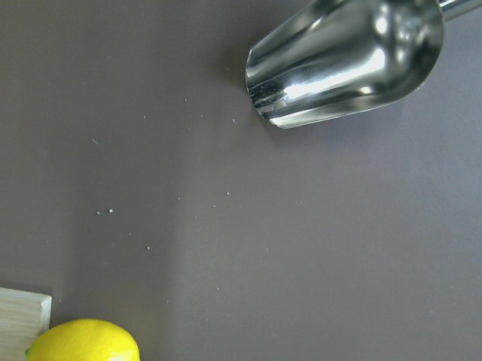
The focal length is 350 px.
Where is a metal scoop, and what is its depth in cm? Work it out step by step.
Pixel: (345, 56)
Edges: (245, 77), (443, 31)
Size in the image = √((443 - 245)² + (77 - 31)²) = 203 px
Physical size ≈ 15.0 cm
Depth = focal length · physical size / size in the image = 350 · 15.0 / 203 = 25.9 cm
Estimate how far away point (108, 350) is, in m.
0.273
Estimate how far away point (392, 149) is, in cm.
30.8
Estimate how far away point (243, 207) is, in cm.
31.0
